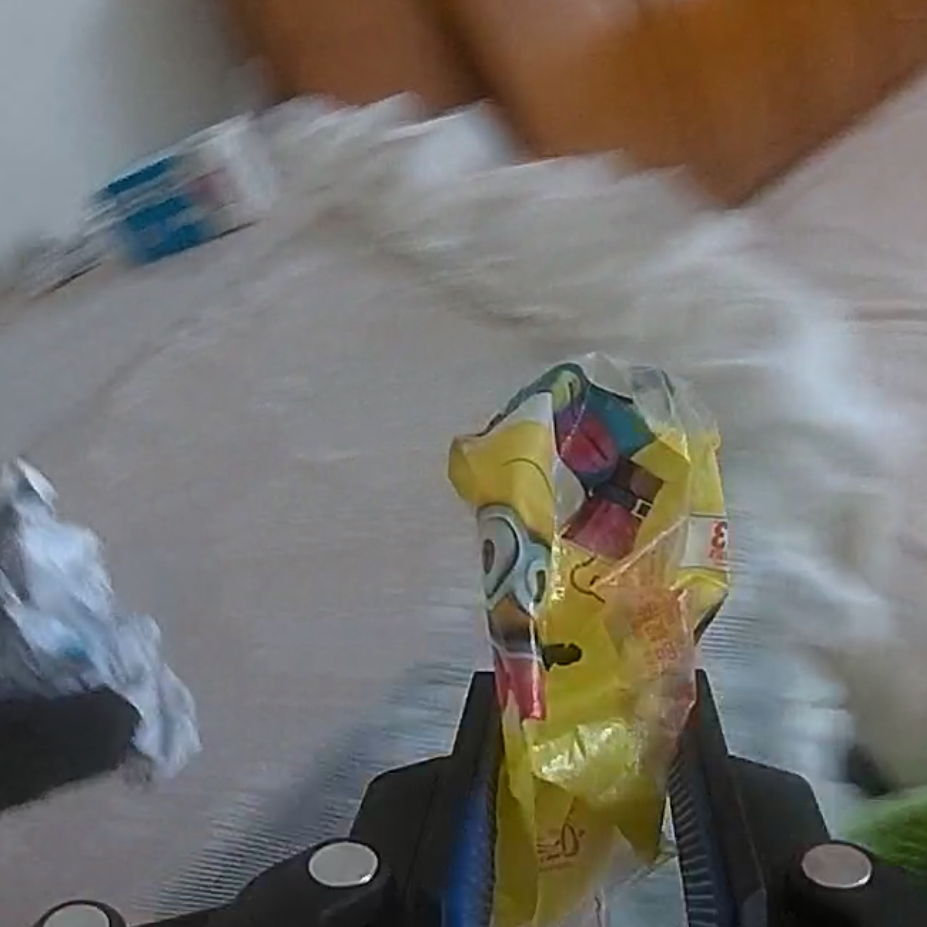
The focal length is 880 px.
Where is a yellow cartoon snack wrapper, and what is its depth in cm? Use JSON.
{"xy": [591, 485], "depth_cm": 10.6}
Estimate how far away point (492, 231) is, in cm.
42.6
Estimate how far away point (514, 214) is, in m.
0.423
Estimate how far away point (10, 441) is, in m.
0.452
